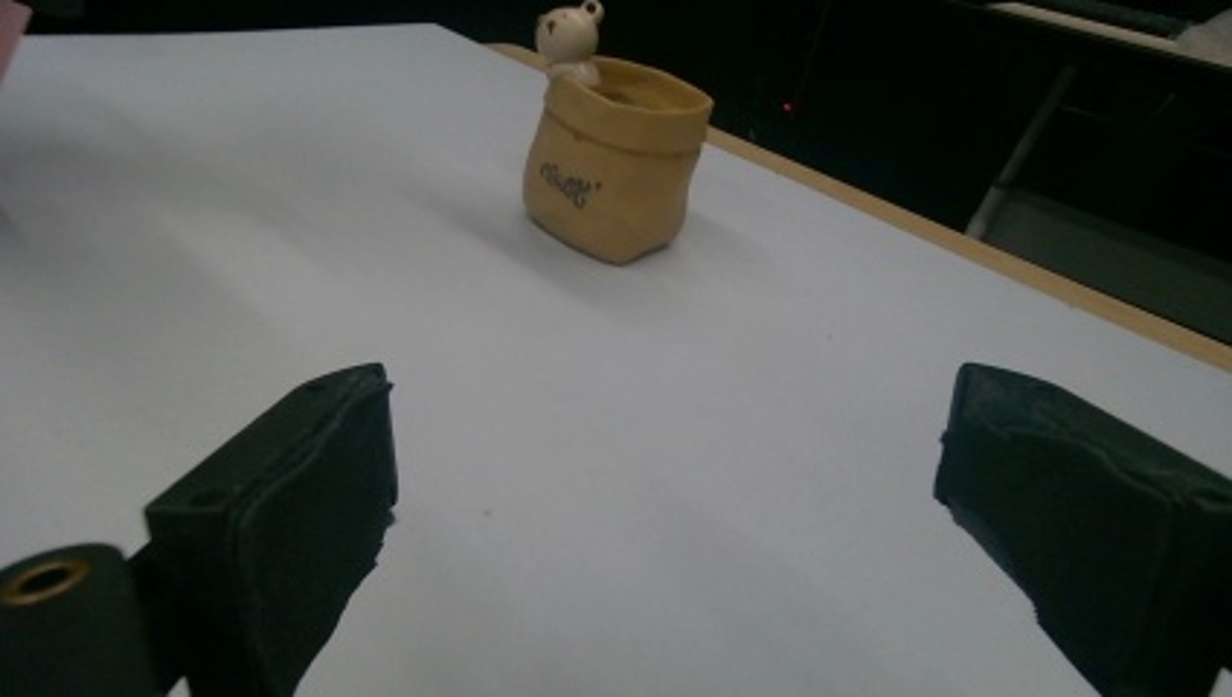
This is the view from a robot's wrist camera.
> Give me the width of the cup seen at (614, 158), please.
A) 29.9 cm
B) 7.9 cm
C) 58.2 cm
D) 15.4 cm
B
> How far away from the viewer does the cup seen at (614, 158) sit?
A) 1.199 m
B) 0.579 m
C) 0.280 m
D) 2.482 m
C
